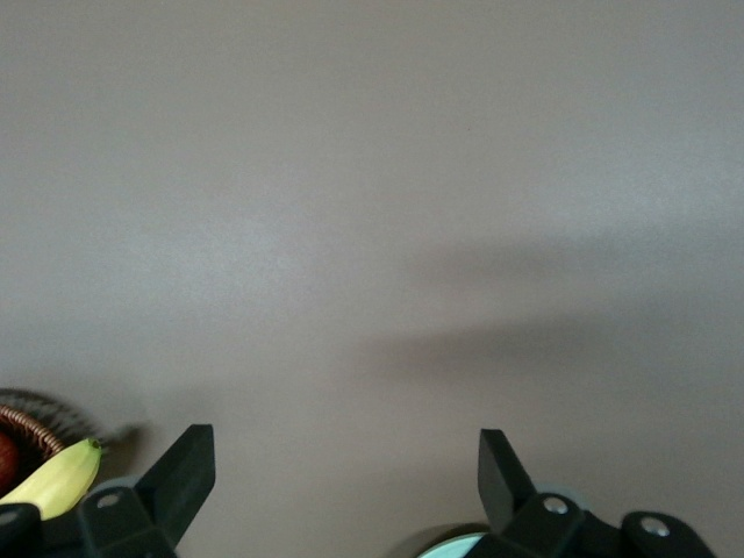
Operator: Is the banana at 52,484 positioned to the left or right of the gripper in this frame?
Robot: Left, no doubt.
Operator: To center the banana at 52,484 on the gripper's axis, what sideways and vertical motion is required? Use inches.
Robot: It's 8.8 inches to the left and 3.8 inches down in the gripper's frame.
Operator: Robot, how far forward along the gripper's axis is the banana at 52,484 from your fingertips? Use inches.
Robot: 5.9 inches along the approach axis.
